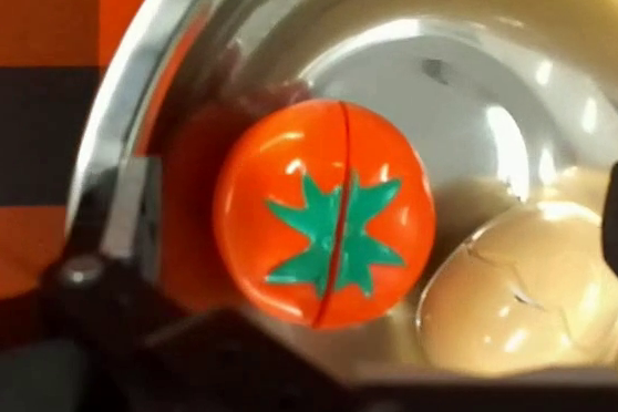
In this shot, the vertical image direction of the brown egg with respect to the tomato near (291, 228) is down.
For it to be horizontally centred in the picture, the brown egg would have to travel to the left.
Which way the brown egg moves to reach the tomato near (291, 228), left or right in the image: left.
